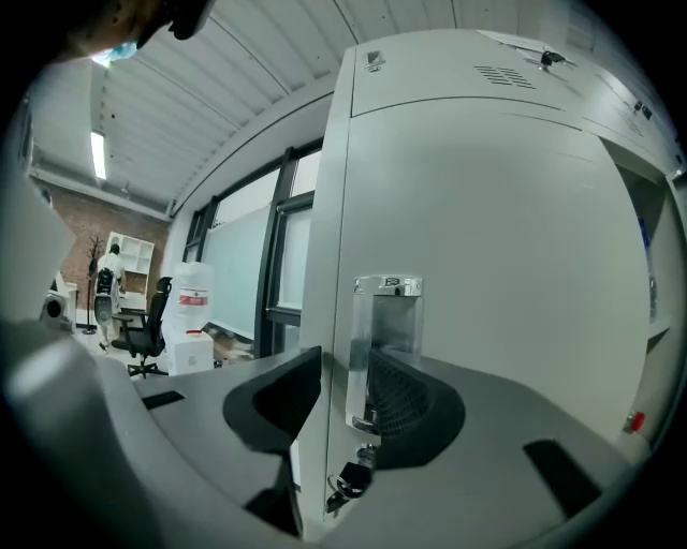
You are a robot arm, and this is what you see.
Please compute the straight-line distance between the spot at pixel (308, 209) and the spot at pixel (304, 324). [m] A rough figure will do. Digits only.
Answer:
1.4
Can you see the handle? (Y/N)
Answer:
Y.
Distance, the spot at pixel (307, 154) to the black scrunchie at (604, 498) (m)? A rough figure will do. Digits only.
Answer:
Can't see any black scrunchie.
